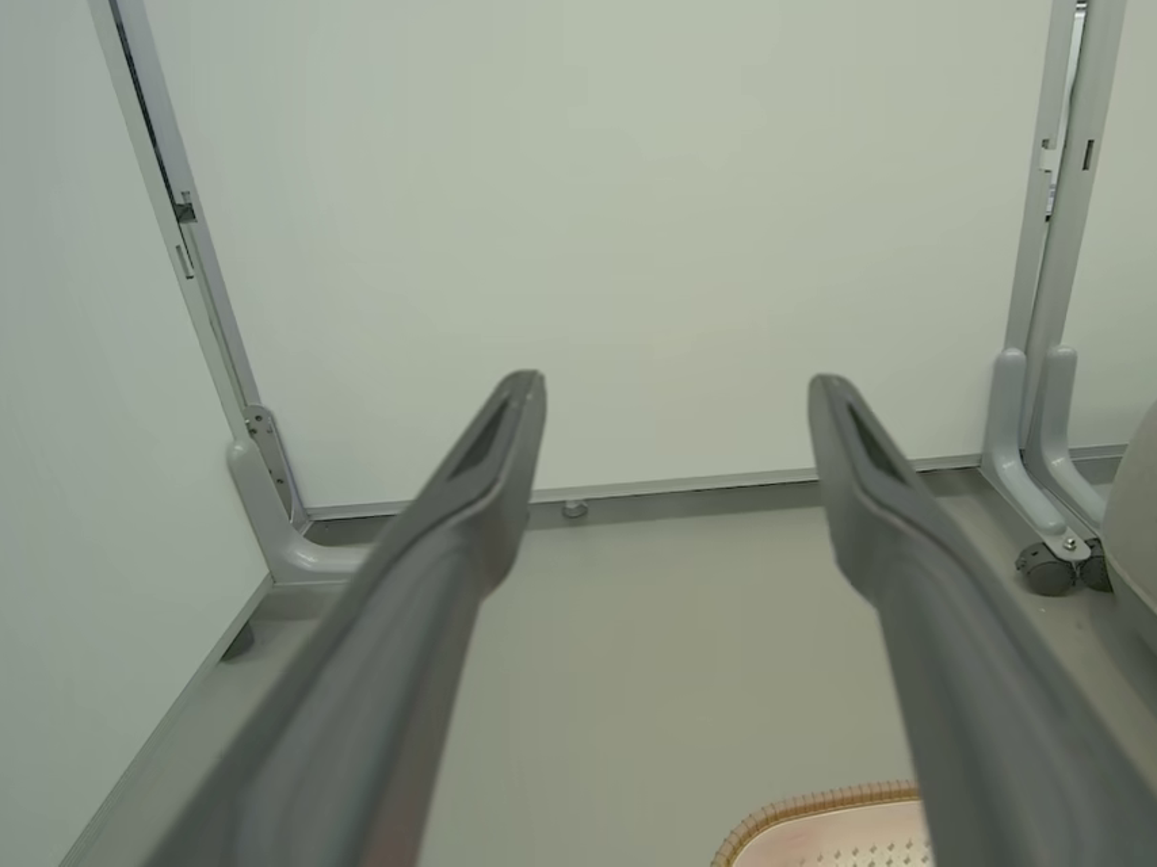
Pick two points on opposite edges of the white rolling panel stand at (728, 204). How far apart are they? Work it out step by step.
Physical size ~ 94.2 cm
Opposite edges: (195, 204), (1023, 204)
Apparent size = 1023 - 195 = 828 px
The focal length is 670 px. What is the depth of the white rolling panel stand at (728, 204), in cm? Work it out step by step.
Distance = focal length * physical size / apparent size = 670 * 94.2 / 828 = 76.2 cm
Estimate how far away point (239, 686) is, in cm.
72.2
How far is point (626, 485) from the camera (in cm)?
89.8
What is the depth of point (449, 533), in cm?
7.6
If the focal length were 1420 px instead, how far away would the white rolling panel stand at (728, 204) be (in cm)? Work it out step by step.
Distance = focal length * physical size / apparent size = 1420 * 94.2 / 828 = 161.6 cm
